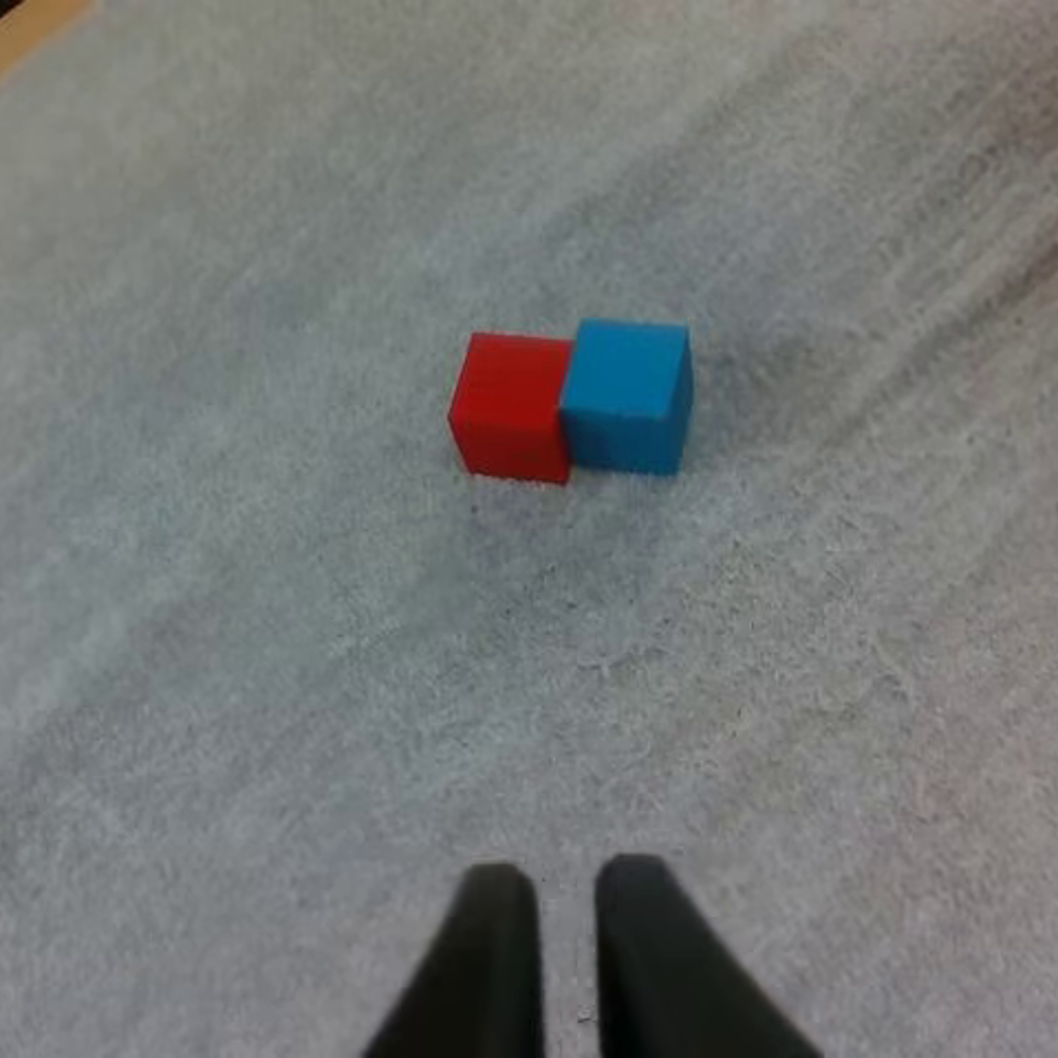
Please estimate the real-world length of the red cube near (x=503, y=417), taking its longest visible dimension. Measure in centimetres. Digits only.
5.3

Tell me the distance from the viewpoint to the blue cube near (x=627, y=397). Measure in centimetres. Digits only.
45.7

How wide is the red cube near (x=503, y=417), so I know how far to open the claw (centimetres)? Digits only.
3.7

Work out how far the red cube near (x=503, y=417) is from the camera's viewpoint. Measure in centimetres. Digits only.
46.5

